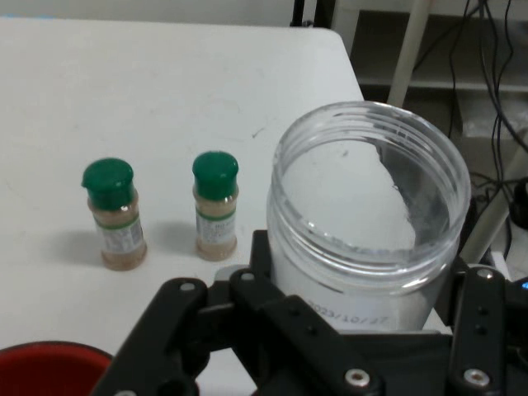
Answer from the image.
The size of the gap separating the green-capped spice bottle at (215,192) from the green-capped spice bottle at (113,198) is 4 cm.
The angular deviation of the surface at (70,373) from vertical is 20°.
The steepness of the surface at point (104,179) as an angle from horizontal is 5°.
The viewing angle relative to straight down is 44°.
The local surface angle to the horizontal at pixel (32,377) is 72°.
